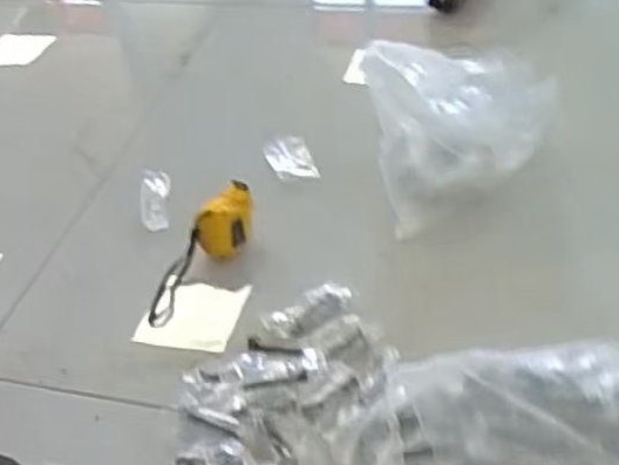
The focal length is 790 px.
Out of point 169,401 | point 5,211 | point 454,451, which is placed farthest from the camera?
point 5,211

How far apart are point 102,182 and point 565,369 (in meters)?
0.637

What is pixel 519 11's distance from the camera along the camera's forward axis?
4.197ft

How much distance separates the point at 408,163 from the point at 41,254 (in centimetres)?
46.6

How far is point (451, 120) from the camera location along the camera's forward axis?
981 mm

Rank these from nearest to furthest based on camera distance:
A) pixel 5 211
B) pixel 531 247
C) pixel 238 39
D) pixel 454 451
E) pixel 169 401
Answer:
pixel 454 451, pixel 169 401, pixel 531 247, pixel 5 211, pixel 238 39

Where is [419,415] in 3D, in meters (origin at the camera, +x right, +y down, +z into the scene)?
(0.091, 0.152, 0.659)

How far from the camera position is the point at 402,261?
894 millimetres

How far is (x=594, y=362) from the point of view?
663 mm

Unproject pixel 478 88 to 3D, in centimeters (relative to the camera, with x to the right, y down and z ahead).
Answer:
(21.7, -18.5, 102.5)

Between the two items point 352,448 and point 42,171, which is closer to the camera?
point 352,448

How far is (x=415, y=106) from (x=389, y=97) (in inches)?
1.38

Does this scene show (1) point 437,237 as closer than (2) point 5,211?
Yes

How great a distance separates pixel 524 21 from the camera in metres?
1.291

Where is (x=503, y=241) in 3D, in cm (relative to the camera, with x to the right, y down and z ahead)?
(21.2, 1.0, 87.5)

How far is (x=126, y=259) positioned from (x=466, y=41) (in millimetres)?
700

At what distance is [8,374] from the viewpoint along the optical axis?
2.613ft

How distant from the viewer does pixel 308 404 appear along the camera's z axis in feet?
2.334

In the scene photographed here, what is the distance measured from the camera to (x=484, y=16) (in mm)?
1293

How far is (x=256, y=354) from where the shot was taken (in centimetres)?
77.5

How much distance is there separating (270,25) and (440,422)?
86.5 centimetres

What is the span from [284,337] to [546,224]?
0.322m

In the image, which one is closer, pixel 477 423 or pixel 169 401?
pixel 477 423
